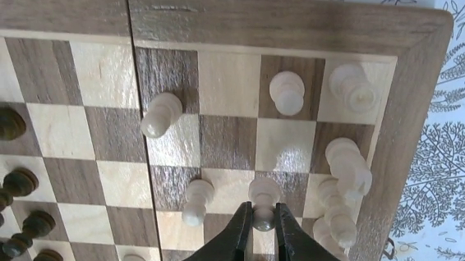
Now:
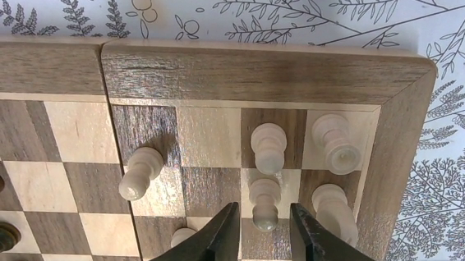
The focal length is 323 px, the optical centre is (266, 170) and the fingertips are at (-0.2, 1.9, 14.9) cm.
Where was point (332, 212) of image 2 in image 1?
[346, 160]
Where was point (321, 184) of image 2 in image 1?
[335, 137]
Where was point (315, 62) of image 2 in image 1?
[336, 10]
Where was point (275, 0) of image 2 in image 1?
out of view
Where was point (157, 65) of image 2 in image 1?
[182, 7]
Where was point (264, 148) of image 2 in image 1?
[284, 89]
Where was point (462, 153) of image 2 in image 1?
out of view
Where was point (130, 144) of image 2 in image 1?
[150, 90]
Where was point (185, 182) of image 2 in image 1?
[202, 131]
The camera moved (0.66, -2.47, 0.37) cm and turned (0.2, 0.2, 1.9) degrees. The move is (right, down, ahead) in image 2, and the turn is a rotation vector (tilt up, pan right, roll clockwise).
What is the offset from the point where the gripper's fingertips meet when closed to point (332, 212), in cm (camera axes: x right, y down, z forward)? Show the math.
Match in image 1: (346, 160)
Lens distortion: small
Without the rotation = (346, 160) rotated by (-0.2, -0.2, -1.9) degrees = (344, 159)
Shift in y = 159 - 212 = -53 px
Pixels from centre = 159 - 170 = -11 px
Depth = (focal length × move down - pixels from centre × move ahead) / shift = (323 × (-2.47) - (-11) × 0.37) / (-53) = (-797.81 - (-4.07)) / (-53) = -793.74 / (-53) = 15.0 cm
Right of the camera = (x - centre x) × depth / focal length = (332 - 266) × 15.0 / 323 = 3.1 cm
Down from the camera = (y - centre y) × depth / focal length = (212 - 170) × 15.0 / 323 = 2.0 cm
From the fingertips = (right, down, depth) - fingertips = (3.1, 2.0, 15.0) - (-0.2, 1.9, 14.9) = (3.3, 0.1, 0.1) cm
Between the fingers? maybe
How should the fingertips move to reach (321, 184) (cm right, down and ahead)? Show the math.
Match in image 1: (335, 137)
Lens distortion: small
Without the rotation = (335, 137) rotated by (-0.2, -0.2, -1.9) degrees = (333, 136)
Shift in y = 136 - 184 = -48 px
Pixels from centre = 136 - 170 = -34 px
Depth = (focal length × move down - pixels from centre × move ahead) / shift = (323 × (-2.47) - (-34) × 0.37) / (-48) = (-797.81 - (-12.58)) / (-48) = -785.23 / (-48) = 16.4 cm
Right of the camera = (x - centre x) × depth / focal length = (321 - 266) × 16.4 / 323 = 2.8 cm
Down from the camera = (y - centre y) × depth / focal length = (184 - 170) × 16.4 / 323 = 0.7 cm
From the fingertips = (right, down, depth) - fingertips = (2.8, 0.7, 16.4) - (-0.2, 1.9, 14.9) = (3.0, -1.2, 1.5) cm
Between the fingers? no
